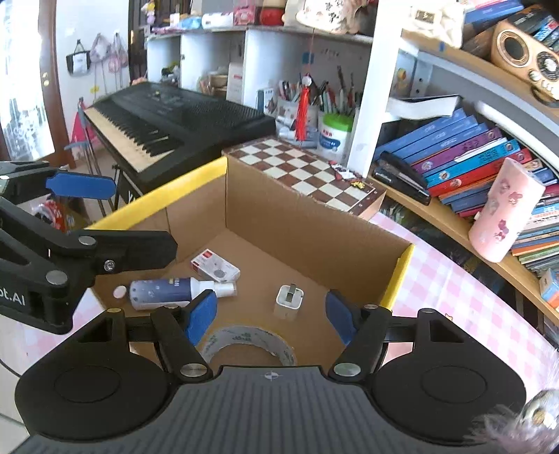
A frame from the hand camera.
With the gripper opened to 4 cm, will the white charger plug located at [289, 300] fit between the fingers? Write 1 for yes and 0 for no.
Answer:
1
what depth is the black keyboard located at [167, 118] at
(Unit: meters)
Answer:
Approximately 0.633 m.
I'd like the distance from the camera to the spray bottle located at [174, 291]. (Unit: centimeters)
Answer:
Approximately 25.5 cm.
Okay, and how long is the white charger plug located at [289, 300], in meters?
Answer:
Approximately 0.041 m.
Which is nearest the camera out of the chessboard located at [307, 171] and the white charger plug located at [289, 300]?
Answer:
The white charger plug.
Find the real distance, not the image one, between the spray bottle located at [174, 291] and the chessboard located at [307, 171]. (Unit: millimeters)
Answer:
Approximately 304 mm.
